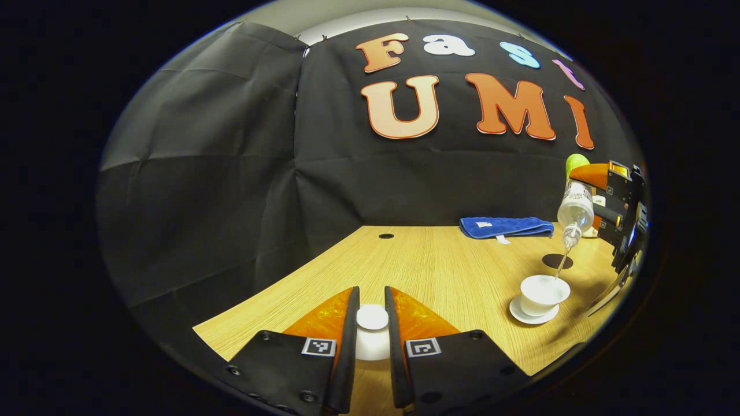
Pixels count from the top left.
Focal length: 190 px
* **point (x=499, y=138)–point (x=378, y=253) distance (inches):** 26
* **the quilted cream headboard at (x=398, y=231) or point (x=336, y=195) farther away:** No quilted cream headboard in this image.
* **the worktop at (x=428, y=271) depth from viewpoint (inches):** 16
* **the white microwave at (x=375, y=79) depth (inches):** Can't see any white microwave.
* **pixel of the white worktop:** White worktop not found.
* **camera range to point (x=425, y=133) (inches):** 26
